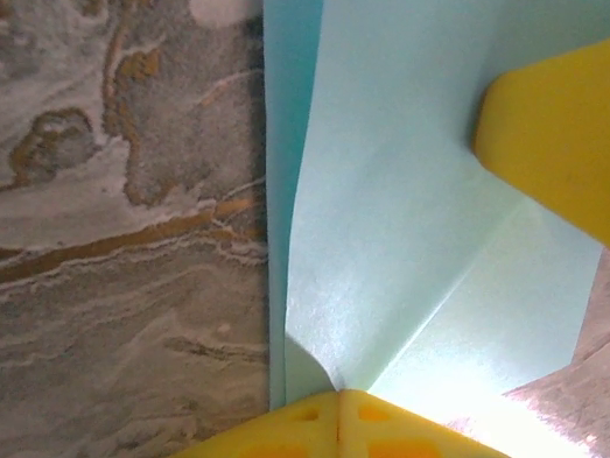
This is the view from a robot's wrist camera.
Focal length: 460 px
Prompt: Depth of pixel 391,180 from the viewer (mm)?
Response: about 77 millimetres

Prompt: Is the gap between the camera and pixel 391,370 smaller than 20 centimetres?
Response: yes

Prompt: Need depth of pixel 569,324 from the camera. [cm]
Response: about 12.5 centimetres

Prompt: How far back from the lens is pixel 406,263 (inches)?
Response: about 3.4 inches

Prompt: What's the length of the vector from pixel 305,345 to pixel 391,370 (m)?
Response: about 0.025 metres

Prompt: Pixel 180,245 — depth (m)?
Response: about 0.065 metres

